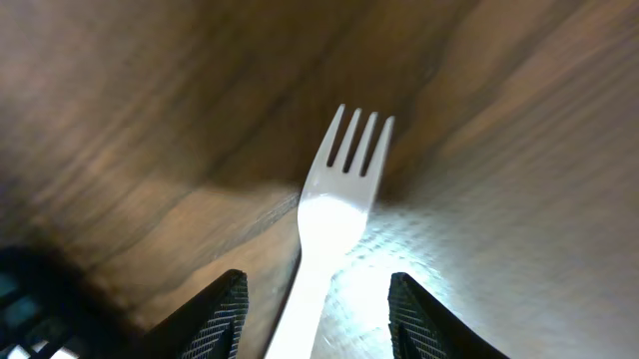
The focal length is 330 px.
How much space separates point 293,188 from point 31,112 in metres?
0.11

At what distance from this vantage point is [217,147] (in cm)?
12.2

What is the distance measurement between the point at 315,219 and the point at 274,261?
0.085 feet

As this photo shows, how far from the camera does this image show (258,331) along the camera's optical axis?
5.52 inches

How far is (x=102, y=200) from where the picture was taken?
13.2cm

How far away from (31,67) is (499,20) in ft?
0.55

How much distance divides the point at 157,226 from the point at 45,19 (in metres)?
0.09

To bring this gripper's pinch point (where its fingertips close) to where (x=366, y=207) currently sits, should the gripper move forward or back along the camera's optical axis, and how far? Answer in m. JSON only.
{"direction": "forward", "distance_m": 0.026}

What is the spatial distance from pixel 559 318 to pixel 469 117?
8.7cm

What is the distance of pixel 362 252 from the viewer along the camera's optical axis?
12.6 centimetres

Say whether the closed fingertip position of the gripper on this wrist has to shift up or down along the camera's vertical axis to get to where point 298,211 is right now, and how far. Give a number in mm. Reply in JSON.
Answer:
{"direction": "up", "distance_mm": 22}

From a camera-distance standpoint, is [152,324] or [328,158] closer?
[328,158]

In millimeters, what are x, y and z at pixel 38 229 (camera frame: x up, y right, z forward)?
(-23, -121, 139)

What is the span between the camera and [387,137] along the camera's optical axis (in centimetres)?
11.4

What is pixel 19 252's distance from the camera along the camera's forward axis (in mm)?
136

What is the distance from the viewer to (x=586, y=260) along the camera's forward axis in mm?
117

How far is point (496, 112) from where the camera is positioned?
0.354 feet

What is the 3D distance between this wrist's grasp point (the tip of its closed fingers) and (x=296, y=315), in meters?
0.05

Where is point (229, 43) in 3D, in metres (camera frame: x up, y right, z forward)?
(0.047, -0.030, 0.112)

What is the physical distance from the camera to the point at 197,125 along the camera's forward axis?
12.0 centimetres

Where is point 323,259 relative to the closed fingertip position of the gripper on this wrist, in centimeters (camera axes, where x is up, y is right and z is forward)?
(0.3, 0.3, 3.3)

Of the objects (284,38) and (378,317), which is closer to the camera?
(284,38)

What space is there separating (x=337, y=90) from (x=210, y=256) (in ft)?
0.28

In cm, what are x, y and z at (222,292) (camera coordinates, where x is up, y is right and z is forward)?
(-2.9, -2.4, 8.2)
